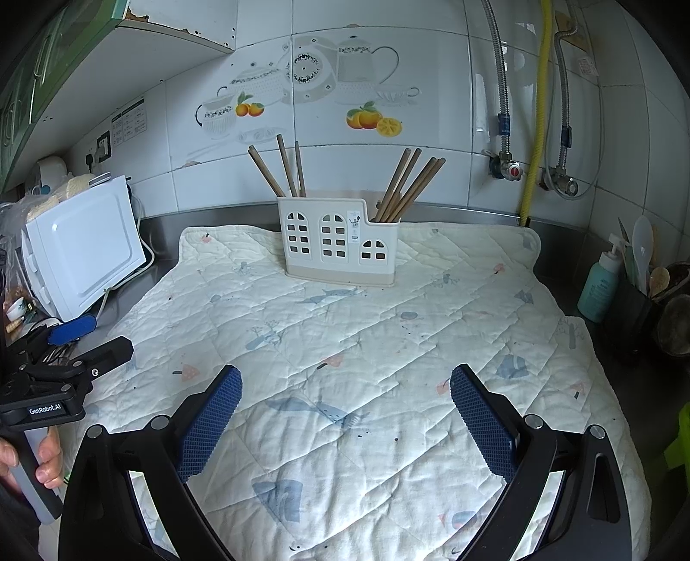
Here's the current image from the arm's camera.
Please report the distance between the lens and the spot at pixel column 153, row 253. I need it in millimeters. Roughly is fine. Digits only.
590

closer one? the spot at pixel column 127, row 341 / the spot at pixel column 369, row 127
spot at pixel column 127, row 341

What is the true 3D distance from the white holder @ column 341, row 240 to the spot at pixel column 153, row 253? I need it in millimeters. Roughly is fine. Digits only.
555

